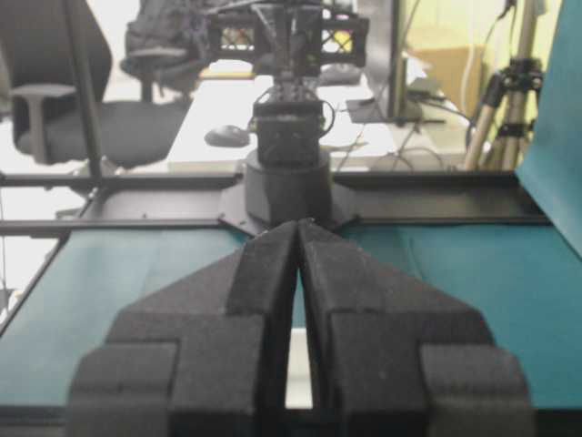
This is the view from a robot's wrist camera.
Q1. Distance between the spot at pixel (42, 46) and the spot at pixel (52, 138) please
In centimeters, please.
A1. About 39.5 cm, straight-line.

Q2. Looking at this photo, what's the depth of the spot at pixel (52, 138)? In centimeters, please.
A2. The spot at pixel (52, 138) sits about 182.1 cm away.

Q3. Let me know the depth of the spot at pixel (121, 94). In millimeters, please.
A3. About 2833 mm from the camera.

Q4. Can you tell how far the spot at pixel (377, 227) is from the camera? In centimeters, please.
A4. Estimated at 81.6 cm.

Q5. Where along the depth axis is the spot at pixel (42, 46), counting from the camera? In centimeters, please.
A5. The camera is 199.8 cm from the spot at pixel (42, 46).

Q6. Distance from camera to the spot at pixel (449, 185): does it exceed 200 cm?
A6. No.

